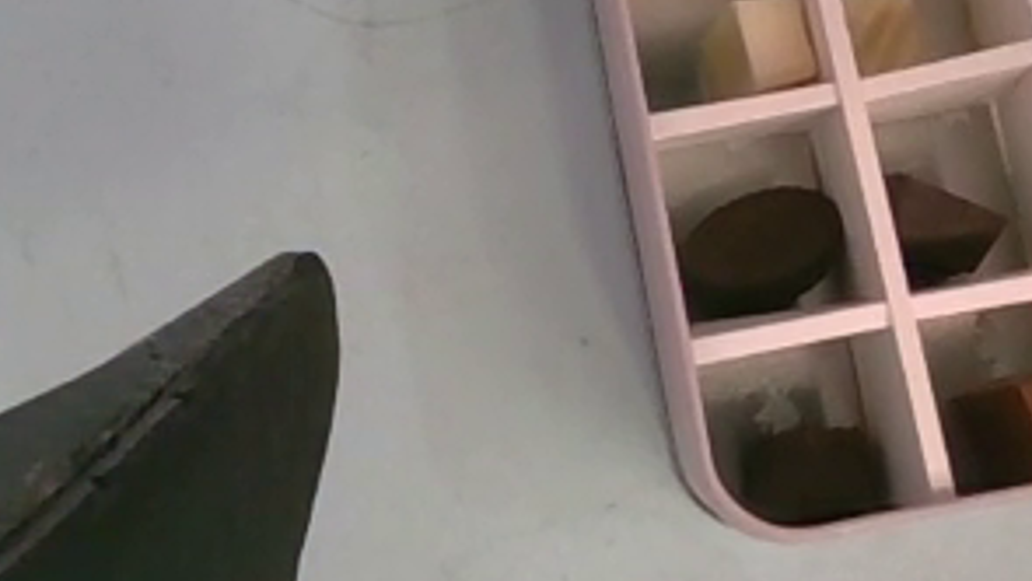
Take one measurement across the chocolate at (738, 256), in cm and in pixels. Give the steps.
Actual size ≈ 3.6 cm
Edge pixels: (679, 270), (840, 234)
Size in pixels = √((840 − 679)² + (270 − 234)²) = 165 px
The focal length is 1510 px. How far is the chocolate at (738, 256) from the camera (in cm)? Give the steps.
Distance from the camera = focal length × actual size ÷ size in pixels = 1510 × 3.6 ÷ 165 = 32.9 cm
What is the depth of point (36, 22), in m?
0.351
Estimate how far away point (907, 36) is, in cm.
35.3
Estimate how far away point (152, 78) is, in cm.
35.1
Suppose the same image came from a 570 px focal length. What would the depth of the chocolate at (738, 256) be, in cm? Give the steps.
Distance from the camera = focal length × actual size ÷ size in pixels = 570 × 3.6 ÷ 165 = 12.4 cm
